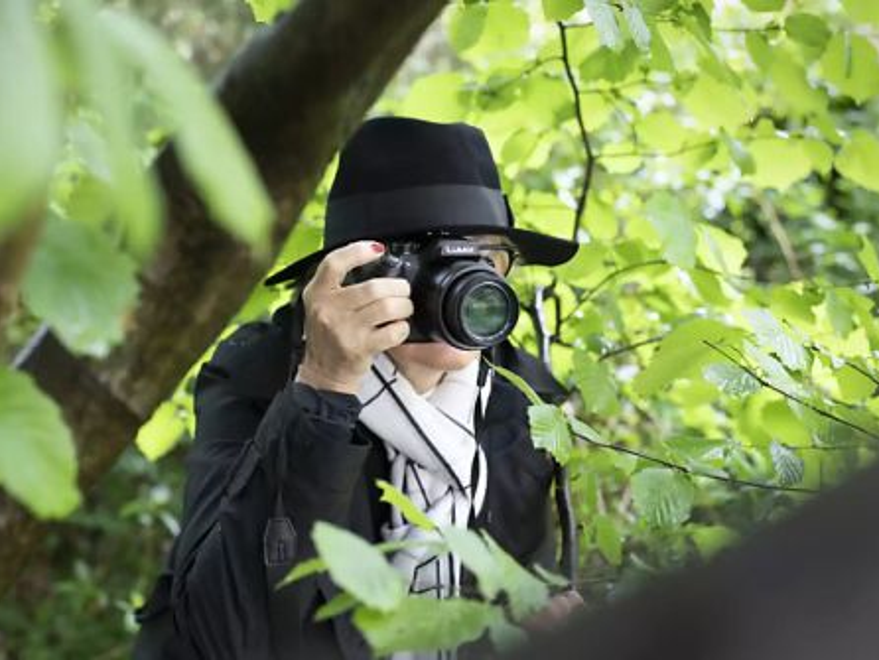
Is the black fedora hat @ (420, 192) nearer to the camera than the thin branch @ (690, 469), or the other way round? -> thin branch
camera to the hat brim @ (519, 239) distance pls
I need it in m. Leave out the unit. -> 2.279
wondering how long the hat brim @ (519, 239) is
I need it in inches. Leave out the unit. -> 13.5
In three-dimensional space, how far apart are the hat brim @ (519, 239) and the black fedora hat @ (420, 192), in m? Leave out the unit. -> 0.121
